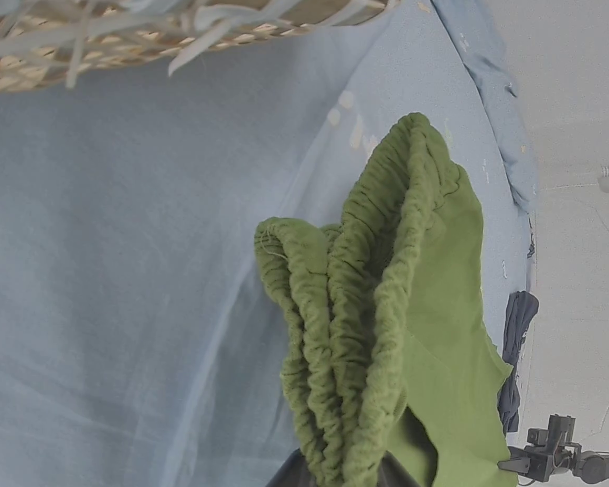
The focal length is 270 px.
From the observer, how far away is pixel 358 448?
5.4 centimetres

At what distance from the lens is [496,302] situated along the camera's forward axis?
0.447 metres

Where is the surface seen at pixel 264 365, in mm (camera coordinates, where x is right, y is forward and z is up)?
(-19, 112, -53)

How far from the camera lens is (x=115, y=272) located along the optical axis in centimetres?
8.2

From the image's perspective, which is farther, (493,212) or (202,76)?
(493,212)

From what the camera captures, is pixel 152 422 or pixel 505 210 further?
pixel 505 210

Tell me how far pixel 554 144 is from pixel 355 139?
1.812m

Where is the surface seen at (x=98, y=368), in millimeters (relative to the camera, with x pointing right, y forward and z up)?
(-69, 72, -36)

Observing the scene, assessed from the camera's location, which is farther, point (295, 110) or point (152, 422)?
point (295, 110)

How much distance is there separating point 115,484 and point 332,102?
21.2 centimetres

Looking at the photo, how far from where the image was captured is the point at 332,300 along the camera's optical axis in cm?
8.1

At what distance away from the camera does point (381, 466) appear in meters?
0.055

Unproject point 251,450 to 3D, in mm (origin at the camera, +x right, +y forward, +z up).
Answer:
(-27, 99, -90)

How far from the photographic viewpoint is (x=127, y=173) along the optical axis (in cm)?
8.8

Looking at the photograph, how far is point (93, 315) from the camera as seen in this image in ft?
0.246

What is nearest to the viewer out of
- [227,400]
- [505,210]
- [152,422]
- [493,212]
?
[152,422]

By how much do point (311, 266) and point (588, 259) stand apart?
1.297 meters

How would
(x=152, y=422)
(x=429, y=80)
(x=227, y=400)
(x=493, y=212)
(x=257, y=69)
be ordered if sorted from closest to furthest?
1. (x=152, y=422)
2. (x=227, y=400)
3. (x=257, y=69)
4. (x=429, y=80)
5. (x=493, y=212)

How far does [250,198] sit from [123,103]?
0.063 meters

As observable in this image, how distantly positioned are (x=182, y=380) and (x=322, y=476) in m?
0.061

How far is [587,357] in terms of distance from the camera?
57.8 centimetres

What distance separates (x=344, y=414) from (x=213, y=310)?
0.209ft

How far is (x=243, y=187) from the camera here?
0.118m
